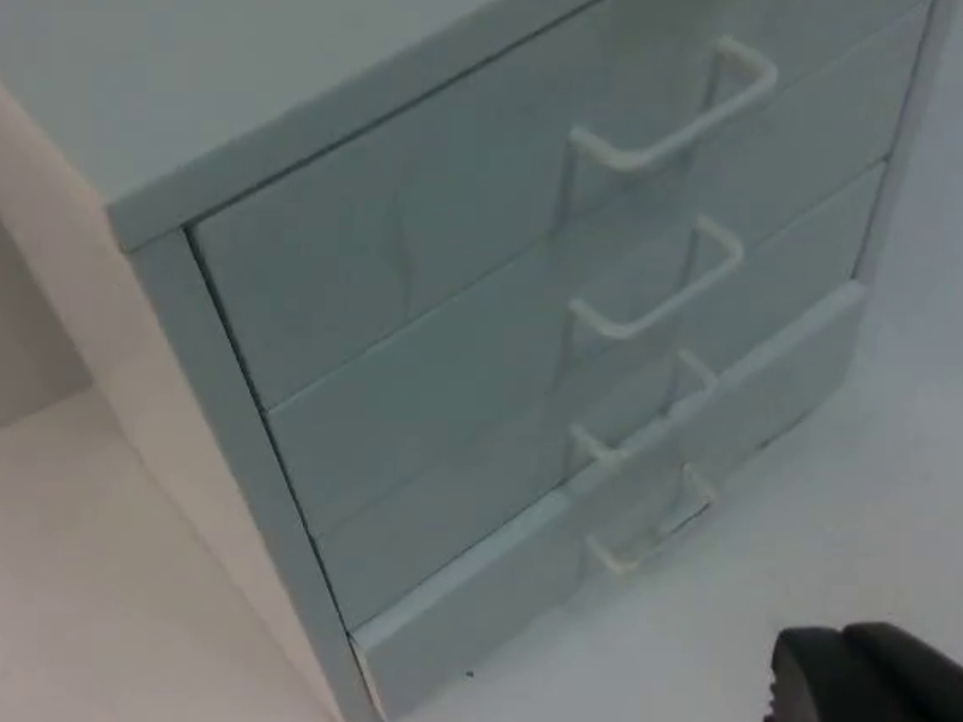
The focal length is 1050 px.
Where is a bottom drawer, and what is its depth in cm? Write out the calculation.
Pixel: (525, 568)
Endpoints: (372, 690), (858, 323)
Apparent span = sqrt((858 - 372)**2 + (690 - 323)**2) = 609 px
True span ~ 30.8 cm
Distance from the camera = focal length * true span / apparent span = 1050 * 30.8 / 609 = 53.1 cm
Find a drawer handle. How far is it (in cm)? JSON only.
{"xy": [628, 161], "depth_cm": 34.3}
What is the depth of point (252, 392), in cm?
31.8
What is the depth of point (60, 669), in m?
0.56
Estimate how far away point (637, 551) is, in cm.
55.2
